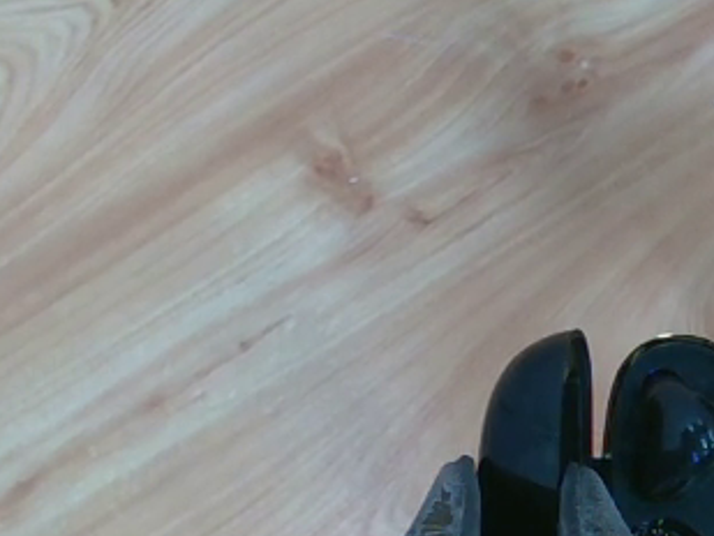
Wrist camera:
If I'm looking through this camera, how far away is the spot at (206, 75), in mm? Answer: From the lens, the spot at (206, 75) is about 375 millimetres away.
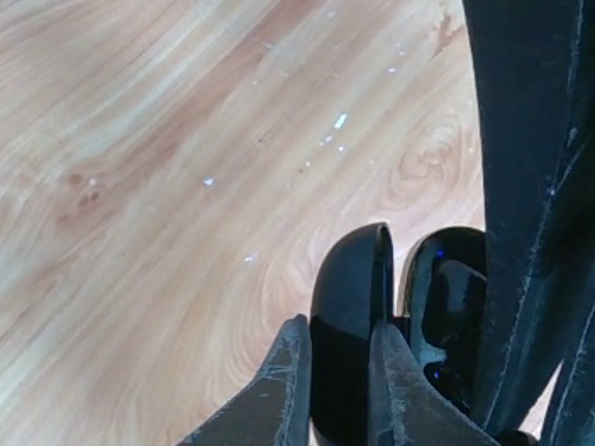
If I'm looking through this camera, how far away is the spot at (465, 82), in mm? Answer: From the lens, the spot at (465, 82) is about 374 millimetres away.
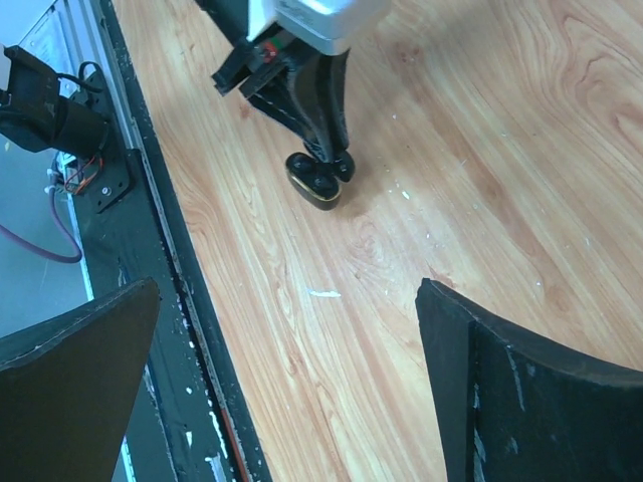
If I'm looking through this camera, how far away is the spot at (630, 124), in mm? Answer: From the lens, the spot at (630, 124) is about 292 millimetres away.
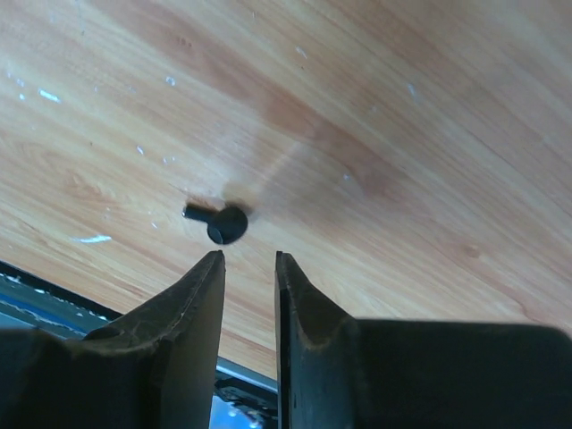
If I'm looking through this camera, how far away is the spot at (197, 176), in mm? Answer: From the lens, the spot at (197, 176) is about 159 millimetres away.
